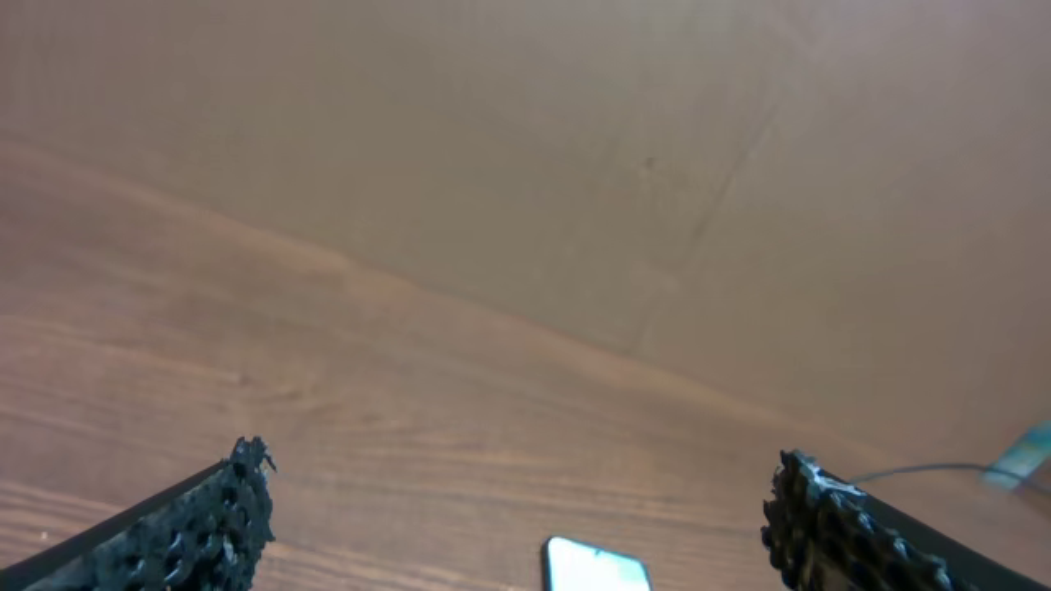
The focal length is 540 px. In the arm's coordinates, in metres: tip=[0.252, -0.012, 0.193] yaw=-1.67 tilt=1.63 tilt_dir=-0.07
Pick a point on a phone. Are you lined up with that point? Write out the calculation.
Phone: at (585, 567)
Spot straight below the gripper: below the image
Error right in the image ≈ 0.133 m
Error up in the image ≈ 0.180 m
Image right, in the arm's axes = (cos(yaw), sin(yaw)) = (cos(-1.67), sin(-1.67)) = (-0.099, -0.995)
Image up, in the arm's axes = (-sin(yaw), cos(yaw)) = (0.995, -0.099)
Move = error right × image right + error up × image up = 0.133 × (-0.099, -0.995) + 0.180 × (0.995, -0.099) = (0.166, -0.150) m
Target = tip + move = (0.252, -0.012) + (0.166, -0.150) = (0.418, -0.162) m
Length of the move = √(0.166² + (-0.150)²) = 0.224 m
Lined up (within 0.02 m)? 0.224 ≥ 0.02, so no
